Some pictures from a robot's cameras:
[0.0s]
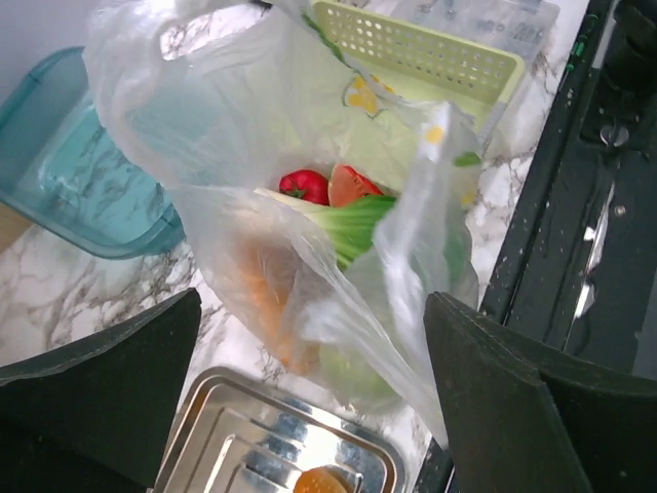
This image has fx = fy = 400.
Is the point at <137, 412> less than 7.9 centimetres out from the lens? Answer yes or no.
no
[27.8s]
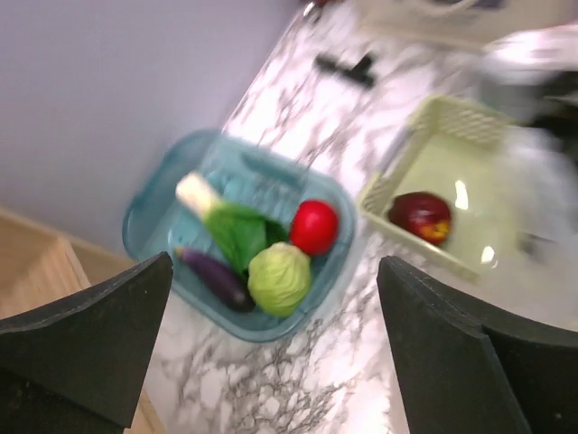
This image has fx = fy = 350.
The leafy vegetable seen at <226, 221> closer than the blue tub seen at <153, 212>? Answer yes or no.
yes
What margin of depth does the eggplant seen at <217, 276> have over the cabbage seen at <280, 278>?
8.5 centimetres more distance.
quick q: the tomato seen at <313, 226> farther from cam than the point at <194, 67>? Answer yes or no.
no
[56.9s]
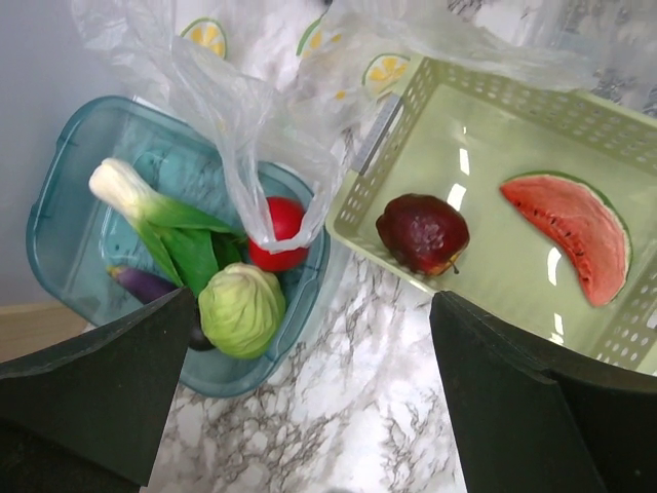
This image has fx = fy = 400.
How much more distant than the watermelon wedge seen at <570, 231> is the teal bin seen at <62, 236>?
The teal bin seen at <62, 236> is 13.9 centimetres farther back.
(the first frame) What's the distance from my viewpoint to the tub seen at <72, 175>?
Estimated at 62.2 centimetres.
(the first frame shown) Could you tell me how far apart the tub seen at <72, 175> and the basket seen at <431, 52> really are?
Looks like 56.0 centimetres.
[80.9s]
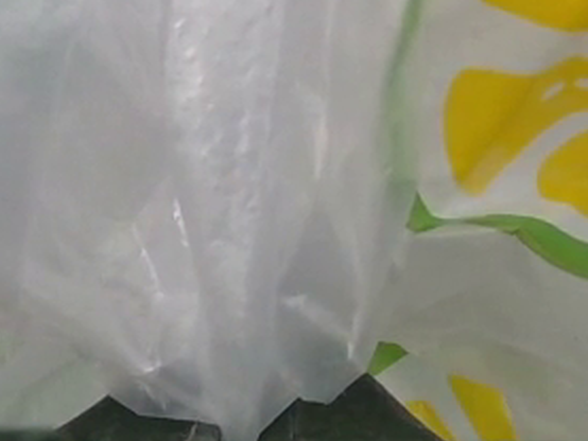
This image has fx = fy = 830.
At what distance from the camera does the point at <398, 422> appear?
8.2 centimetres, roughly.
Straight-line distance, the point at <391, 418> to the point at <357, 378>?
1.2 centimetres or so.
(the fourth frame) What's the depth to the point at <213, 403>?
Roughly 8.8 centimetres.
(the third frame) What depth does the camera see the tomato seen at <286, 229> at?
It's roughly 40.9 centimetres from the lens.
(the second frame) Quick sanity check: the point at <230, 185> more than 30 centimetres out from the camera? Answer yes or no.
yes
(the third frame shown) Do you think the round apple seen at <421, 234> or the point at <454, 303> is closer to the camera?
The point at <454, 303>, I think.
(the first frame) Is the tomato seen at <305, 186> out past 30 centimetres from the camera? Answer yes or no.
yes
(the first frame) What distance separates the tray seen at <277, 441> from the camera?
About 43.9 centimetres from the camera.
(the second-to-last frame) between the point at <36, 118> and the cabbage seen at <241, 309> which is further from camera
I think the point at <36, 118>.
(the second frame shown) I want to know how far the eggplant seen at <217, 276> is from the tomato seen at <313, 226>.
About 16.7 centimetres.
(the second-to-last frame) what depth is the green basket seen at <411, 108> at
About 40.8 centimetres.
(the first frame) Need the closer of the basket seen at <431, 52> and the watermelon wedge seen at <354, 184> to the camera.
The watermelon wedge is closest.
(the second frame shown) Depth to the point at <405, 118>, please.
Depth: 59.4 centimetres.
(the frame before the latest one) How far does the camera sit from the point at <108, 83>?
Somewhere near 51.8 centimetres.
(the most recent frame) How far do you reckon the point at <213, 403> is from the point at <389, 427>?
Approximately 1.9 centimetres.
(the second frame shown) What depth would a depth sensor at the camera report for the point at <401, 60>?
64.3 centimetres.
